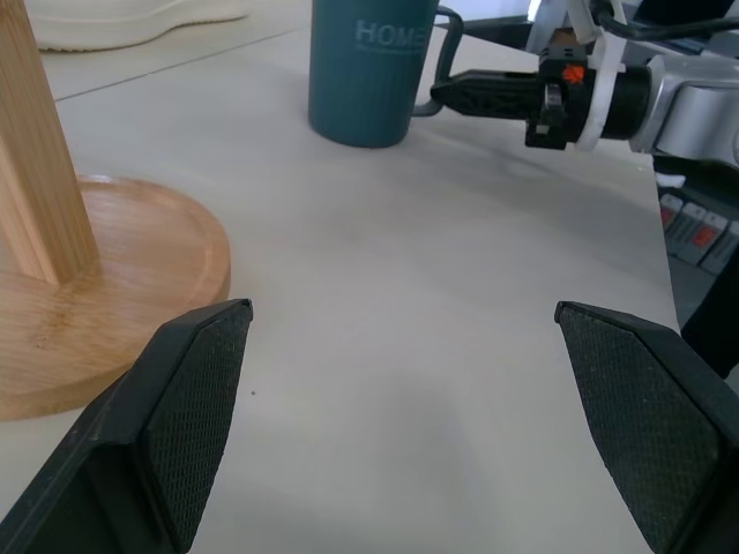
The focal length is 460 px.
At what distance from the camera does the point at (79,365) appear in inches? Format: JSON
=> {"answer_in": 5.8}
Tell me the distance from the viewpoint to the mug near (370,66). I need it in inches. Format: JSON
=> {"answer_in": 10.6}
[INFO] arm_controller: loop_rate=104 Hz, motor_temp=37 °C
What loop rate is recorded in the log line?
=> 104 Hz
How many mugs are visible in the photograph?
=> There is one mug.
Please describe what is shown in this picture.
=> A robot's wrist camera looks across a pale tabletop holding a round wooden base with an upright post and a teal mug, while another robotic gripper reaches toward the mug's handle.
